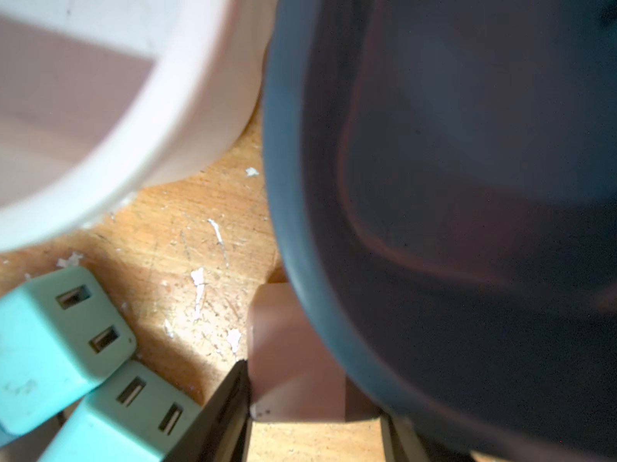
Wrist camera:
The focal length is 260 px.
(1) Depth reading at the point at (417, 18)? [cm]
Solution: 9.0 cm.
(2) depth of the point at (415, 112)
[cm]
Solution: 9.4 cm.
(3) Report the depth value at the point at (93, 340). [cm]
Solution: 9.5 cm.
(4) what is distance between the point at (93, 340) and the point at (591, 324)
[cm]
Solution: 18.7 cm.
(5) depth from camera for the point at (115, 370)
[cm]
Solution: 10.2 cm.
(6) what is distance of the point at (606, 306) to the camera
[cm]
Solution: 10.2 cm.
